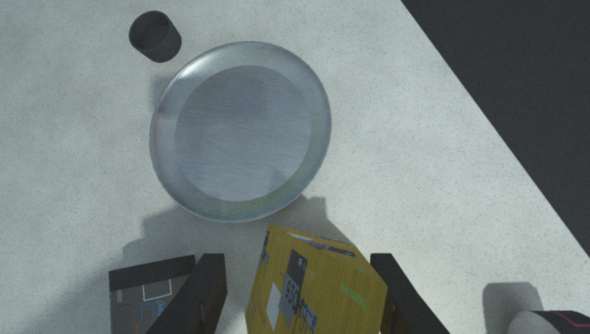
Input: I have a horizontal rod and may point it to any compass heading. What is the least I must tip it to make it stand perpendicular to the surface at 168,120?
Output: 65°
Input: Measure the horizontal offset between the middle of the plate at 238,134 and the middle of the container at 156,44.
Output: 14.5 centimeters
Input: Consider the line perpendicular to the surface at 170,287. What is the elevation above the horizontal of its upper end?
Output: 39°
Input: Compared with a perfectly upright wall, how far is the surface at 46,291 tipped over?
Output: 90°
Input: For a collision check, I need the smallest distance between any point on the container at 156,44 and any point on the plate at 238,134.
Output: 2.9 centimeters
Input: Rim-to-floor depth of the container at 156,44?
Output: 1.9 centimeters
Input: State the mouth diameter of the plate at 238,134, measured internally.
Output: 18.3 centimeters
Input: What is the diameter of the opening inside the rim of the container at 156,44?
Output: 4.4 centimeters
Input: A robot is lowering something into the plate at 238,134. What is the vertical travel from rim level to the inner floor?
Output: 1.2 centimeters
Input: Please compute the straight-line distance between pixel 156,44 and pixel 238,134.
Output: 14.9 centimeters
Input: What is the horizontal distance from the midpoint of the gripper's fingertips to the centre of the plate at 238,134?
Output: 14.2 centimeters
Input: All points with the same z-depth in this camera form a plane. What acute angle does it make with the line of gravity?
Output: 75°
